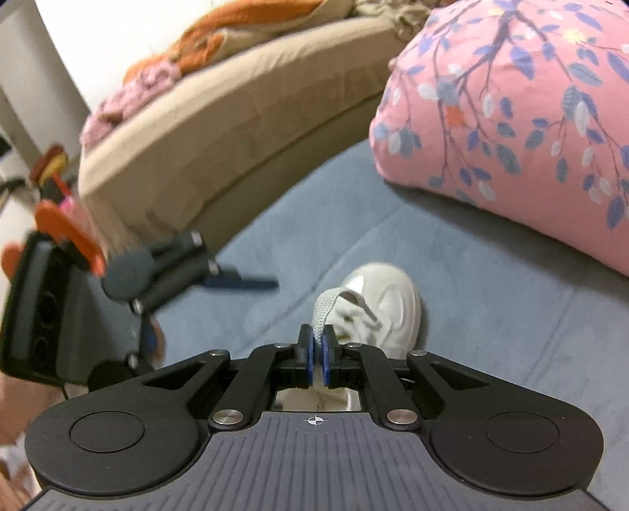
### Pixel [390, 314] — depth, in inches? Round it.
Estimated at 11 in.

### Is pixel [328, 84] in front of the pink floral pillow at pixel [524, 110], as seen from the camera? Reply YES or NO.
NO.

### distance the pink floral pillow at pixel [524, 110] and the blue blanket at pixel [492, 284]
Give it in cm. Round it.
Around 21 cm, point to point.

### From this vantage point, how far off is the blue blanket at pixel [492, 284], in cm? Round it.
The depth is 32 cm.

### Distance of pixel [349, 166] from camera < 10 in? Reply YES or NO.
NO.

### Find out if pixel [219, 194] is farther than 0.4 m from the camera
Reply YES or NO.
YES.

